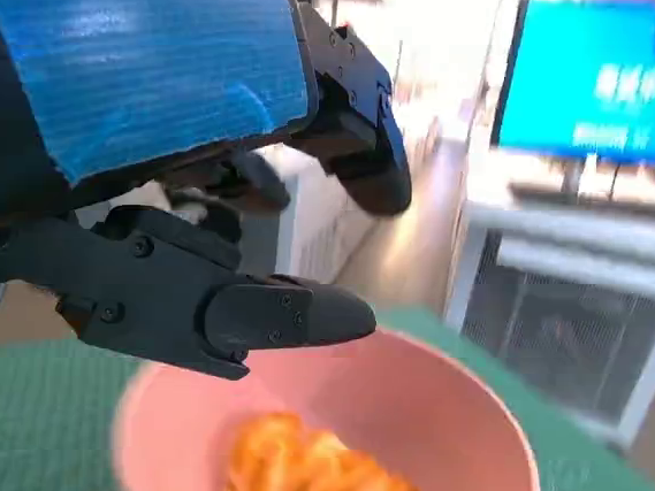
The spot at pixel column 438, row 403 or the spot at pixel column 486, row 183, which one's closer?
the spot at pixel column 438, row 403
Where in the image can you see the bowl?
column 493, row 432
